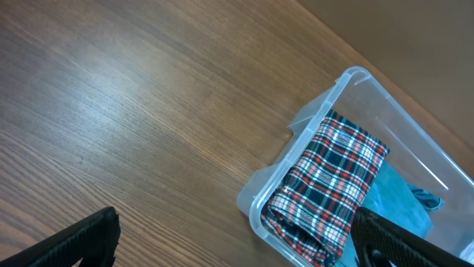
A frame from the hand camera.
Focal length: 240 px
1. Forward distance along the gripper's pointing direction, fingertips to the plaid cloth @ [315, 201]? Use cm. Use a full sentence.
Ignoring sideways offset, the plaid cloth @ [315, 201] is ahead of the fingertips along the gripper's pointing direction by 21.2 centimetres.
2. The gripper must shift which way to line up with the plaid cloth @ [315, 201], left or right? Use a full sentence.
Aligning the TCP with the plaid cloth @ [315, 201] requires a shift to the right.
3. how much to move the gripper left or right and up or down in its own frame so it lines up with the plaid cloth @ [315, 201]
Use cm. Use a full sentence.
In the gripper's own frame, pointing the fingers straight at the plaid cloth @ [315, 201] calls for a shift of 11.7 centimetres right and 18.0 centimetres down.
